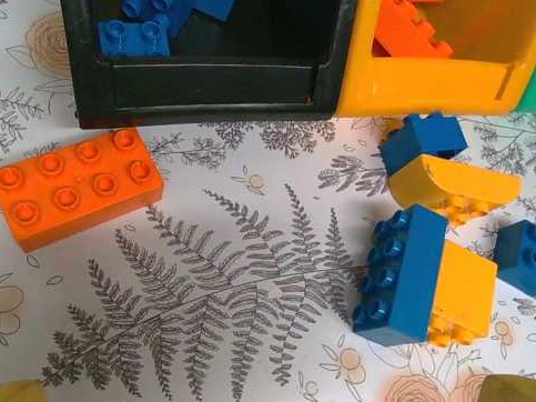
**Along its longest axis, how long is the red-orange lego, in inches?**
2.5 inches

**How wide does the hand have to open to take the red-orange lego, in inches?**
1.4 inches

